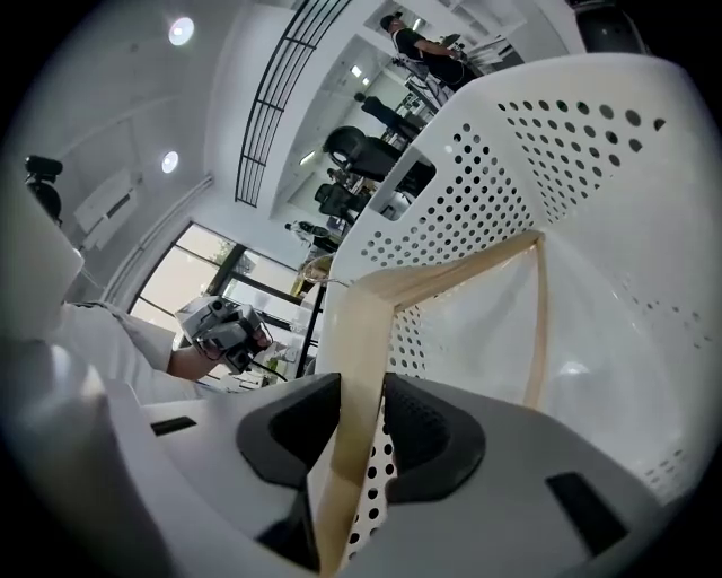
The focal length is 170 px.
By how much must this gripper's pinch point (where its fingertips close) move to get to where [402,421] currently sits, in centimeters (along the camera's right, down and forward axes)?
(3.0, 2.3, -2.3)

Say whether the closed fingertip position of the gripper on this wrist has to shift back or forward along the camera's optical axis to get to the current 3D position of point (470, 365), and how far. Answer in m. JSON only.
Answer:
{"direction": "forward", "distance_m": 0.097}

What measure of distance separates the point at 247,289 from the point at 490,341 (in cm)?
508.1

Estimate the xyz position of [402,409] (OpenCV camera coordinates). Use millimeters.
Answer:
(23, 68, 85)

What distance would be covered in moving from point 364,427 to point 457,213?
0.23 metres

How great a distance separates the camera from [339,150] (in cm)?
74.0

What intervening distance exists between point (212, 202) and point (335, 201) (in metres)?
4.58

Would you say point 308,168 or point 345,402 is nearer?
point 345,402

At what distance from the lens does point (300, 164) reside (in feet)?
12.25

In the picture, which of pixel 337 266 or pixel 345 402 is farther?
pixel 337 266

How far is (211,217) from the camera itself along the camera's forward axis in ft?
12.48

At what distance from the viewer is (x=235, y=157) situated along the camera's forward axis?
298.6cm

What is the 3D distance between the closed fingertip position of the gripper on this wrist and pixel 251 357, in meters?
0.28

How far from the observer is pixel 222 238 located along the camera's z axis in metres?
4.16

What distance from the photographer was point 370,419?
0.329 feet

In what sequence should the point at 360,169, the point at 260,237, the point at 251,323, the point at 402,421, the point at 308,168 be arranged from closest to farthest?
the point at 402,421, the point at 251,323, the point at 360,169, the point at 308,168, the point at 260,237

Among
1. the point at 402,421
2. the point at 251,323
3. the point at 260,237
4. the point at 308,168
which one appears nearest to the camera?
the point at 402,421

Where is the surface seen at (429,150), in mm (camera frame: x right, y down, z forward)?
(67, -140, 135)

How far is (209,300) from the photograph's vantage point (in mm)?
255

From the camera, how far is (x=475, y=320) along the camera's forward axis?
0.23 m

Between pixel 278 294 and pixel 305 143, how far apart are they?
155.37 inches

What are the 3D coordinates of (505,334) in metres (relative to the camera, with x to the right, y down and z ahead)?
(0.186, 0.057, 0.179)

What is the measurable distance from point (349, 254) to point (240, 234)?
570.9 centimetres

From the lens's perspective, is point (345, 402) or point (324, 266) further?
point (324, 266)

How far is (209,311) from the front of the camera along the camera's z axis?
0.25 meters

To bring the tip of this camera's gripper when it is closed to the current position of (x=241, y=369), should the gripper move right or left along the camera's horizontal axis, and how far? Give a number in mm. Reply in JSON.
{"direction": "left", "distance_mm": 217}

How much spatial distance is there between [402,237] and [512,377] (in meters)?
0.22
